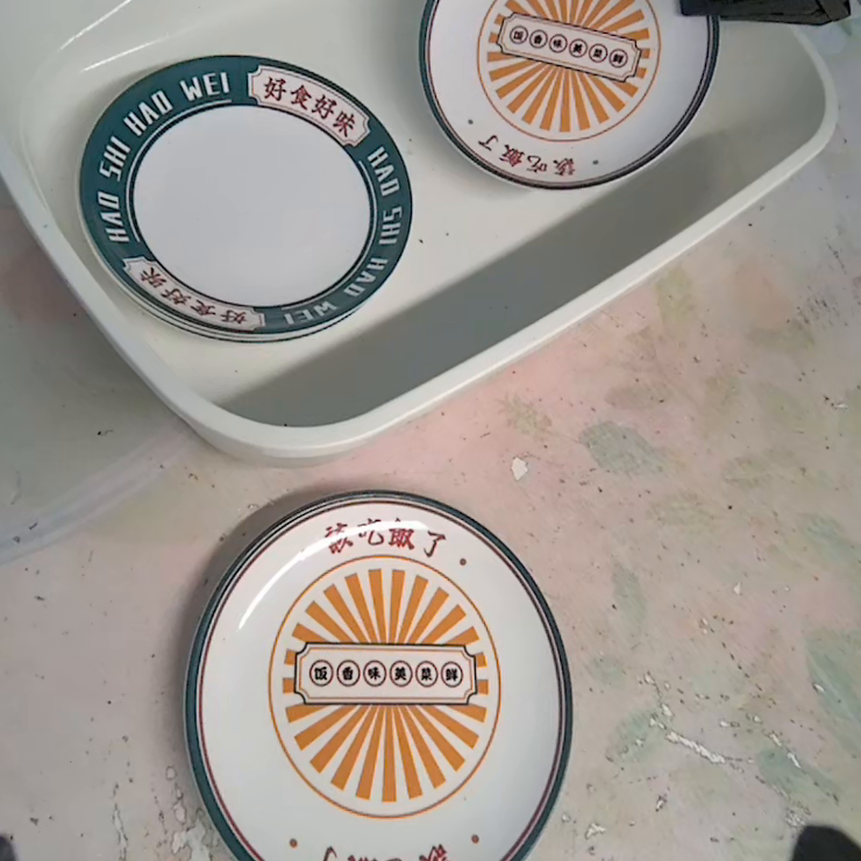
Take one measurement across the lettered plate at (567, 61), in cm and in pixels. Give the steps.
True size ≈ 16.0 cm
Opposite edges: (424, 82), (679, 8)
Size in pixels = sqrt((679 - 424)^2 + (82 - 8)^2) = 266 px
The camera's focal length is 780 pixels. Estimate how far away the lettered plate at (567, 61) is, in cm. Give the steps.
Distance from the camera = focal length * true size / size in pixels = 780 * 16.0 / 266 = 46.9 cm
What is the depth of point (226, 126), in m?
0.46
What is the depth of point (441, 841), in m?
0.35
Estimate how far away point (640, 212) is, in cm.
52.4
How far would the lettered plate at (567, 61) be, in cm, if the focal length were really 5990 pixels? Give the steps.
Distance from the camera = focal length * true size / size in pixels = 5990 * 16.0 / 266 = 360.3 cm
